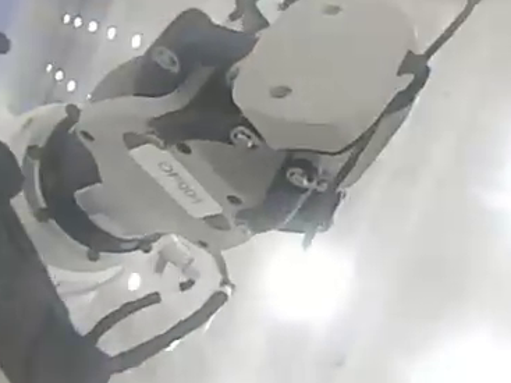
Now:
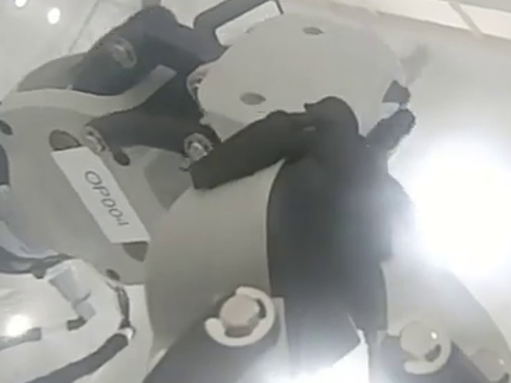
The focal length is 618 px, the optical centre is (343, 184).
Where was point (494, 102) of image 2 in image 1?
out of view
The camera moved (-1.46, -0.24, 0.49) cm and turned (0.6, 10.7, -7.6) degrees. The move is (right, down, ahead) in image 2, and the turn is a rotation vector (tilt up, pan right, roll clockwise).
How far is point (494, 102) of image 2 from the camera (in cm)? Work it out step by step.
In image 1: out of view, so can't triangulate
Depth by eye ≈ 468.6 cm
